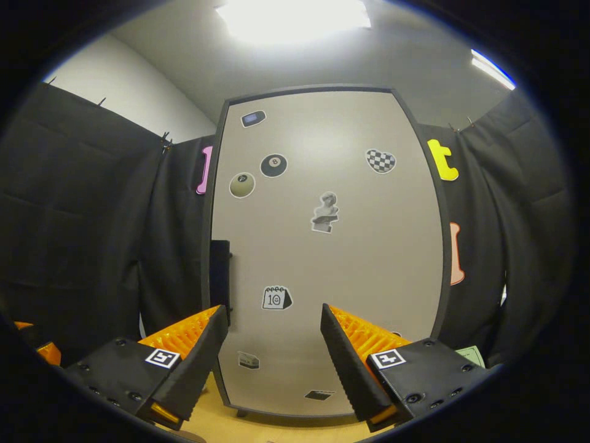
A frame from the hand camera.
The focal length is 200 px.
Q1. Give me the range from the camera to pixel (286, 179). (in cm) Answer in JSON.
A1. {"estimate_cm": 29.3}

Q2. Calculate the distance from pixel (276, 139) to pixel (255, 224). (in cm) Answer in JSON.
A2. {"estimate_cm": 17.0}

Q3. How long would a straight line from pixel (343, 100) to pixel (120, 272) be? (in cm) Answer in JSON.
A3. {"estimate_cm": 126.3}

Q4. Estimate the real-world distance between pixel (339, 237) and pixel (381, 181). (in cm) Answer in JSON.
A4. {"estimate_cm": 11.1}

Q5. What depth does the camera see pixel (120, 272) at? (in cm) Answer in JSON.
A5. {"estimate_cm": 72.3}

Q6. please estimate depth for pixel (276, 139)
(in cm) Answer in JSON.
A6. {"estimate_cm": 31.3}

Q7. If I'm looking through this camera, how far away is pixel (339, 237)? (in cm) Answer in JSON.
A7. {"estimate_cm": 26.0}

